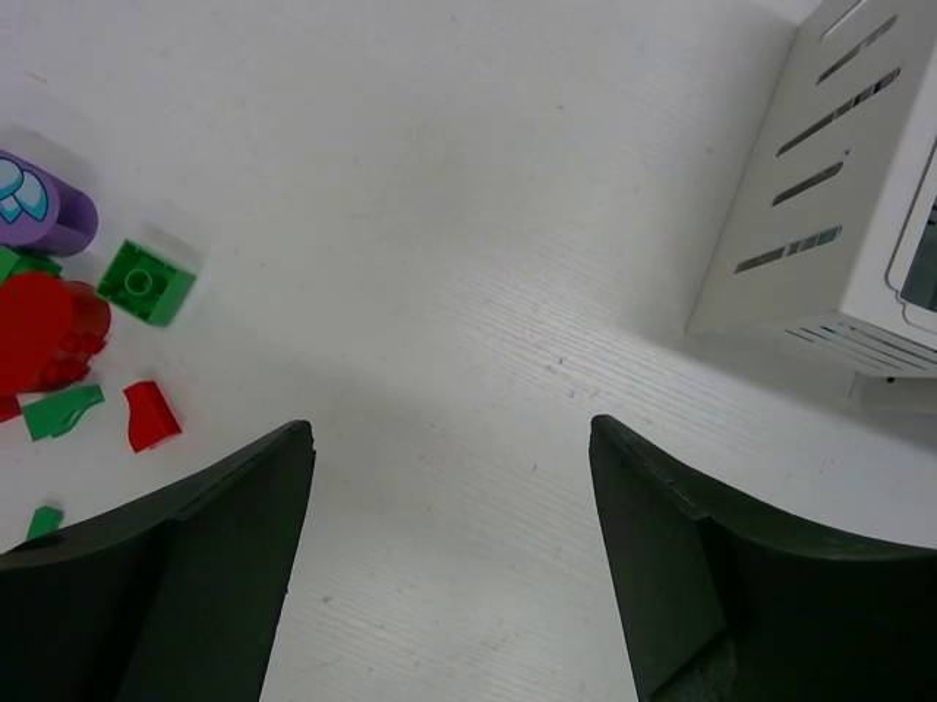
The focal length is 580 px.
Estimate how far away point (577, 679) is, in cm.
31.0
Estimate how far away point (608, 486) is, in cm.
12.9
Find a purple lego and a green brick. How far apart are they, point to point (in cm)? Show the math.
Purple lego: pixel (47, 218), depth ≈ 27.3 cm
Green brick: pixel (144, 284), depth ≈ 28.9 cm
Offset across the image ≈ 4.8 cm
Depth offset = 28.9 − 27.3 = 1.6 cm
Total distance = √(offset across the image² + depth offset²) = √(4.8² + 1.6²) = 5.1 cm
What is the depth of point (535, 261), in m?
0.313
